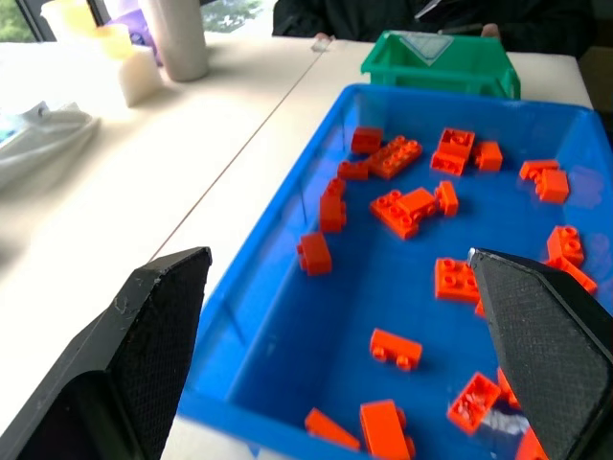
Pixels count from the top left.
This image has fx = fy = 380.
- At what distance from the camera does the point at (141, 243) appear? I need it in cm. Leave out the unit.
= 32.3
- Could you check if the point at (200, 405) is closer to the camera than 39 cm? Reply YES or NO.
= YES
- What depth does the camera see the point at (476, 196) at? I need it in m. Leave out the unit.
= 0.335
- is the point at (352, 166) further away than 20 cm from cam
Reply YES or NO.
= YES
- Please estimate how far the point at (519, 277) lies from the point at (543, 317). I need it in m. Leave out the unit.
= 0.011
